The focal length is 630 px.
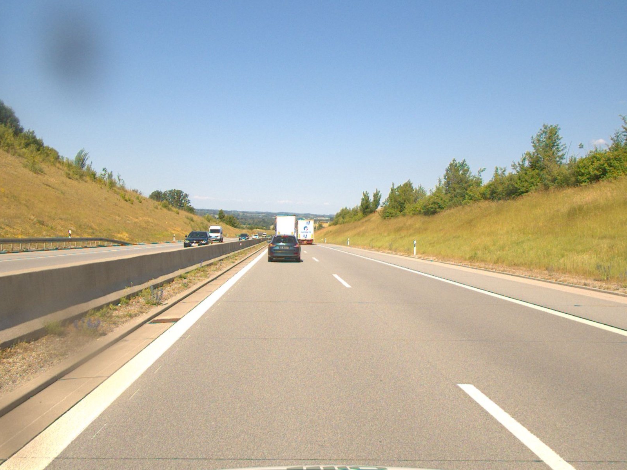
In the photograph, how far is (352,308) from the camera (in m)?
13.1

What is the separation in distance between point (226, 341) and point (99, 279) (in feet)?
12.8

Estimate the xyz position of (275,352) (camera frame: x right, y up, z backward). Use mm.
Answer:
(-498, -1450, -8215)

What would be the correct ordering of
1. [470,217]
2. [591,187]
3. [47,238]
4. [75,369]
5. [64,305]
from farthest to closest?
[470,217], [47,238], [591,187], [64,305], [75,369]

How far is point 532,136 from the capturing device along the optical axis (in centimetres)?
5263

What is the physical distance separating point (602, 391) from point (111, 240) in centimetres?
5877

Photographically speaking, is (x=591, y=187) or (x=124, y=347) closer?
(x=124, y=347)

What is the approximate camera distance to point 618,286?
19.4 meters

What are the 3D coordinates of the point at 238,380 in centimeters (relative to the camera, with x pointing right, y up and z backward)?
(-80, -146, -668)

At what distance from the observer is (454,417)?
5.41 metres

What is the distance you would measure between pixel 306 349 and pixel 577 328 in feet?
16.5

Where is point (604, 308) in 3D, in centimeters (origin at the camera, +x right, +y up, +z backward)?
(628, -152, -1376)

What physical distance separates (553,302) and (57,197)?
72.1 m

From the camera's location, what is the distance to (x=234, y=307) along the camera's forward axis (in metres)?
13.1

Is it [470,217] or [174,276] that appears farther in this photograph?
[470,217]

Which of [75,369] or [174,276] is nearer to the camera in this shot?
[75,369]

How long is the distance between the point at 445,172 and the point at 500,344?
7022 centimetres

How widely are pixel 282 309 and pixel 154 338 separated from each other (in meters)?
3.93

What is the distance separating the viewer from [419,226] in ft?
232

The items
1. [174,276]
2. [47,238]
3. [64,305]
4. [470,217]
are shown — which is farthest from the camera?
[470,217]

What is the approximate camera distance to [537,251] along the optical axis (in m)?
29.7

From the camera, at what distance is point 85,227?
6508 cm

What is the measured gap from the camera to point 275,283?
19.6 metres
